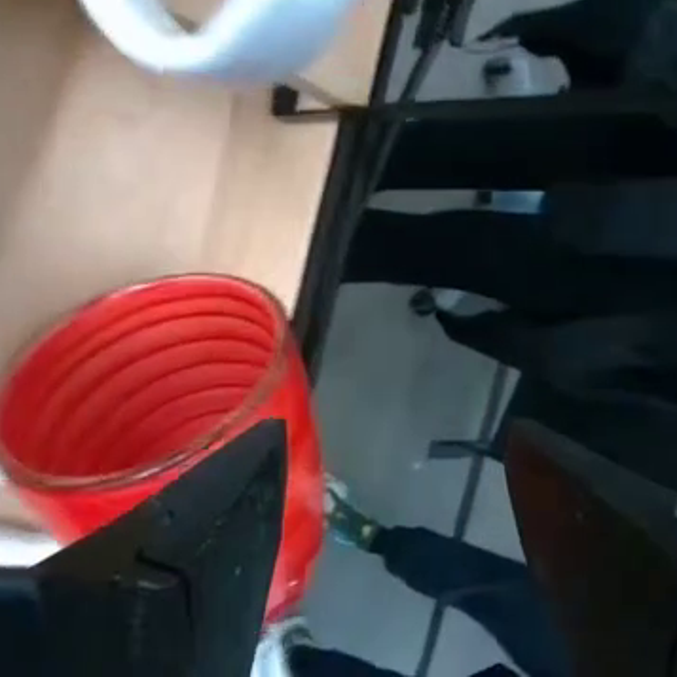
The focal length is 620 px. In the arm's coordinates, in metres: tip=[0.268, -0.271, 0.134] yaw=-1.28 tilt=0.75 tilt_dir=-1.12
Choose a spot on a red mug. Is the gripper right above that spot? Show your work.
Red mug: pixel (148, 421)
Spot straight below the gripper: (120, 333)
Error right in the image ≈ 0.003 m
Error up in the image ≈ -0.028 m
Image right, in the arm's axes = (cos(yaw), sin(yaw)) = (cos(-1.28), sin(-1.28)) = (0.287, -0.958)
Image up, in the arm's axes = (-sin(yaw), cos(yaw)) = (0.958, 0.287)
Move = error right · image right + error up · image up = 0.003 · (0.287, -0.958) + (-0.028) · (0.958, 0.287) = (-0.026, -0.011) m
Target = tip + move = (0.268, -0.271) + (-0.026, -0.011) = (0.242, -0.282) m
Distance to move = √((-0.026)² + (-0.011)²) = 0.028 m
Lined up (within 0.02 m)? 0.028 ≥ 0.02, so no
